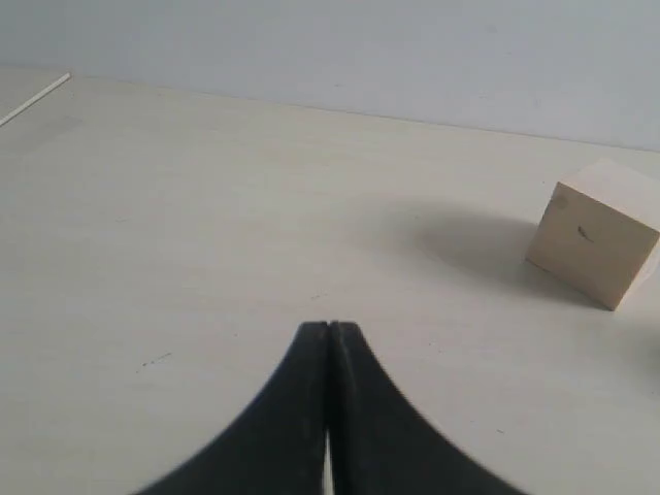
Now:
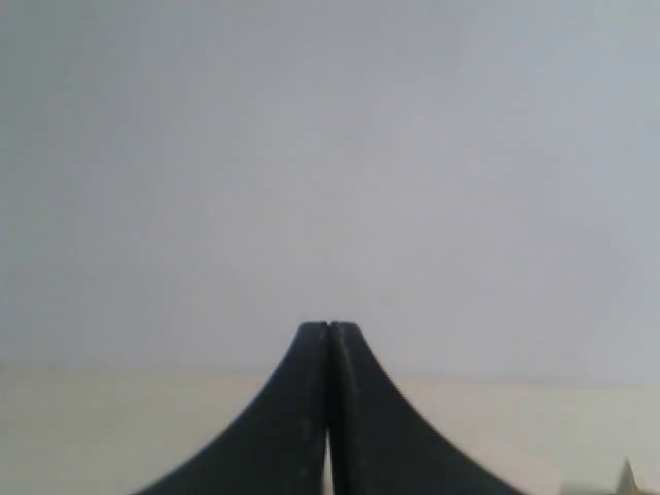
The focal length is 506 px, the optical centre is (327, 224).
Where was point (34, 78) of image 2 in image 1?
out of view
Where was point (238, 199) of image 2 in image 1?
out of view
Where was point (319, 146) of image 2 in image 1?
out of view
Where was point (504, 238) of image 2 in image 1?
out of view
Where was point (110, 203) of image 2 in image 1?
out of view
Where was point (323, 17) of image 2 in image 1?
out of view
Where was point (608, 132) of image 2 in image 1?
out of view
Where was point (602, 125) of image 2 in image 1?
out of view
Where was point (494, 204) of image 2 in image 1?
out of view
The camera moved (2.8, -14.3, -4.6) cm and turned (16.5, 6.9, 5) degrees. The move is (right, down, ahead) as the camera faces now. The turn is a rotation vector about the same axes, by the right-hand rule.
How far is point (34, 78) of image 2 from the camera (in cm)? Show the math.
In image 1: out of view, so can't triangulate
Depth ≈ 54.4 cm
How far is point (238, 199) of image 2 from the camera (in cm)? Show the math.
In image 1: out of view, so can't triangulate
Depth ≈ 58.7 cm
